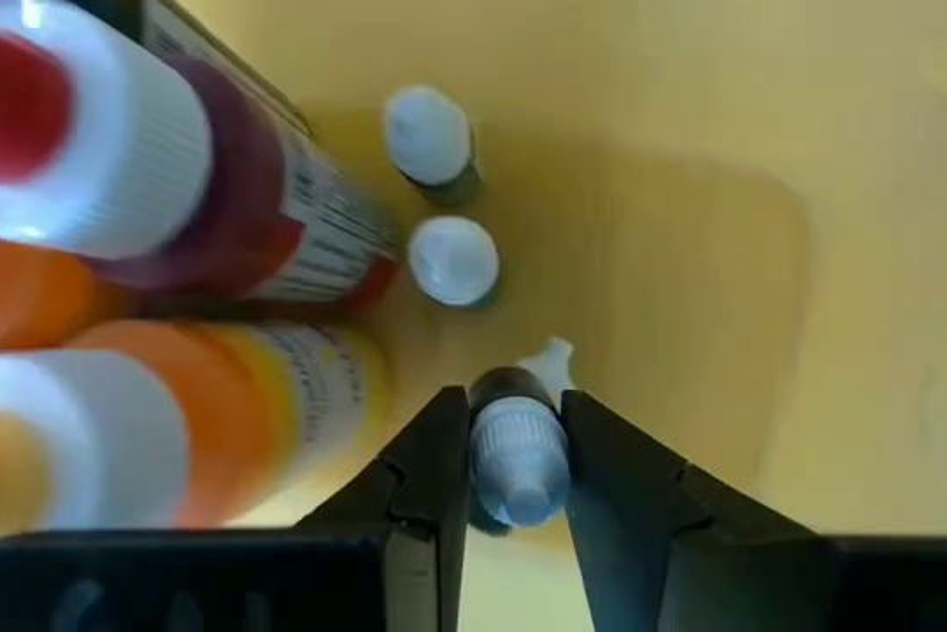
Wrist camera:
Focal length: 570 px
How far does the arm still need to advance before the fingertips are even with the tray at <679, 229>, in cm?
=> 4.7 cm ahead.
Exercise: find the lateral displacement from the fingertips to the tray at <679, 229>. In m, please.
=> Roughly 0.042 m right for the tray at <679, 229>.
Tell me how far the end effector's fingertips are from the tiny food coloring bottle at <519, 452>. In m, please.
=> About 0.026 m.
